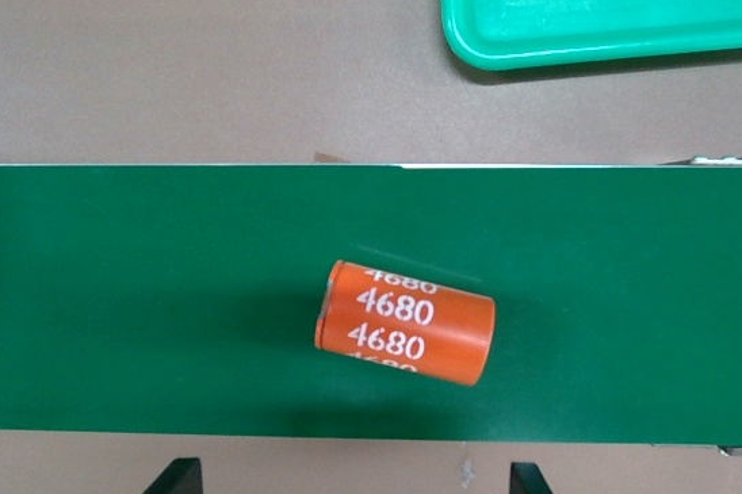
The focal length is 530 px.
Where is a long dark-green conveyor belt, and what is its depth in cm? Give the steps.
Pixel: (137, 297)
Opposite edges: (390, 436), (391, 167)
Span in pixels = √((391 − 390)² + (436 − 167)²) = 269 px
Physical span ≈ 14.4 cm
Depth = focal length × physical span / span in pixels = 530 × 14.4 / 269 = 28.4 cm
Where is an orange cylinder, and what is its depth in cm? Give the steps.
Pixel: (383, 317)
Opposite edges: (324, 303), (489, 344)
Span in pixels = √((489 − 324)² + (344 − 303)²) = 170 px
Physical span ≈ 7.0 cm
Depth = focal length × physical span / span in pixels = 530 × 7.0 / 170 = 21.8 cm
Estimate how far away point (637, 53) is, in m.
0.297
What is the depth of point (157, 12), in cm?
32.4
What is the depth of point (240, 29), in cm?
32.3
